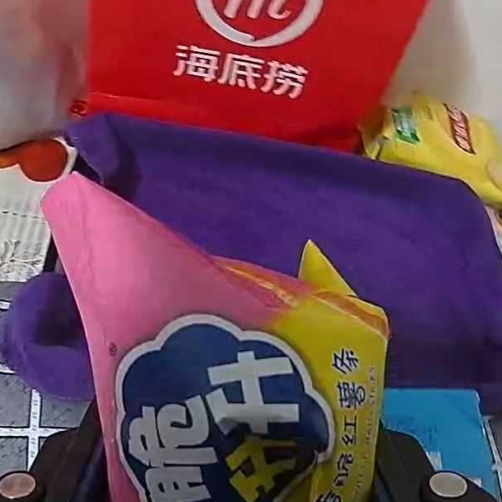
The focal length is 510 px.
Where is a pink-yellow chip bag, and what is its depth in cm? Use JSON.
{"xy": [237, 380], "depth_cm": 7.3}
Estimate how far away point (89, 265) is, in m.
0.089
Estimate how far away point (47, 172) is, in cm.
37.4
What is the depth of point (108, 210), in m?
0.092
